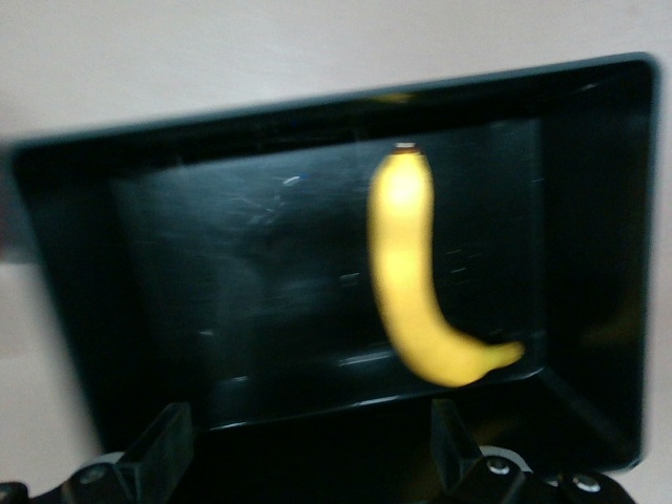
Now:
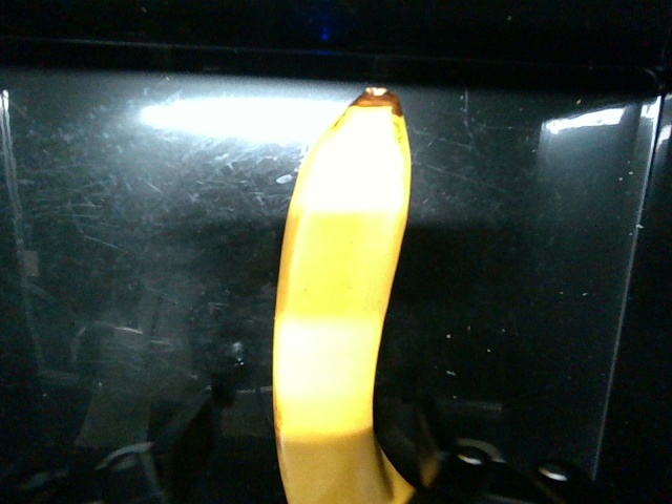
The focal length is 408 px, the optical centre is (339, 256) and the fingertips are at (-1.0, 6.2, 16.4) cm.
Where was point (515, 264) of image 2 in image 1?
[479, 210]
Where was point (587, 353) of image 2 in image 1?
[523, 248]
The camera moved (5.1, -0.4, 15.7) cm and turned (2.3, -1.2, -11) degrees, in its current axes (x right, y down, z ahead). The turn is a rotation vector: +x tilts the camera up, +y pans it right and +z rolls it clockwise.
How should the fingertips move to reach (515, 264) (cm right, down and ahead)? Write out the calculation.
In image 1: (479, 210)
Lens distortion: small
Corrected for the turn = (479, 210) rotated by (-2.3, 1.2, 11) degrees = (493, 255)
Parallax in x = 493 − 515 = -22 px
Pixels from centre = 493 − 339 = 154 px
Depth = (focal length × move right − pixels from centre × move ahead) / parallax = (408 × 5.1 − 154 × 15.7) / (-22) = (2080.8 − 2417.8) / (-22) = -337 / (-22) = 15.3 cm
Right of the camera = (x − centre x) × depth / focal length = (515 − 339) × 15.3 / 408 = 6.6 cm
Down from the camera = (y − centre y) × depth / focal length = (264 − 256) × 15.3 / 408 = 0.3 cm
Offset = (right, down, depth) − fingertips = (6.6, 0.3, 15.3) − (-1.0, 6.2, 16.4) = (7.6, -5.9, -1.1) cm
Is that point where the fingertips would close? no
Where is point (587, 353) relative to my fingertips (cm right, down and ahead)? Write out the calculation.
In image 1: (523, 248)
Lens distortion: small
Corrected for the turn = (523, 248) rotated by (-2.3, 1.2, 11) degrees = (530, 301)
Parallax in x = 530 − 587 = -57 px
Pixels from centre = 530 − 339 = 191 px
Depth = (focal length × move right − pixels from centre × move ahead) / parallax = (408 × 5.1 − 191 × 15.7) / (-57) = (2080.8 − 2998.7) / (-57) = -917.9 / (-57) = 16.1 cm
Right of the camera = (x − centre x) × depth / focal length = (587 − 339) × 16.1 / 408 = 9.8 cm
Down from the camera = (y − centre y) × depth / focal length = (353 − 256) × 16.1 / 408 = 3.8 cm
Offset = (right, down, depth) − fingertips = (9.8, 3.8, 16.1) − (-1.0, 6.2, 16.4) = (10.8, -2.4, -0.3) cm
Is that point where the fingertips would close? no
